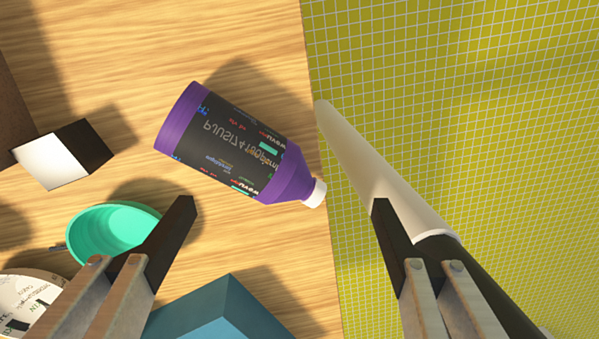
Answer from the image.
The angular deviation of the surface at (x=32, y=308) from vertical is 61°.
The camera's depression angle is 62°.
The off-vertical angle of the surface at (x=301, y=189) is 54°.
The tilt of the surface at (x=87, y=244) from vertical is 29°.
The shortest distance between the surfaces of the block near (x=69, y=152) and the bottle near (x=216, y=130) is 6.3 cm.
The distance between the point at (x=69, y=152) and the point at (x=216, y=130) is 12.9 cm.
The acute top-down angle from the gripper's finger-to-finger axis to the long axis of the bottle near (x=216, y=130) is 35°.
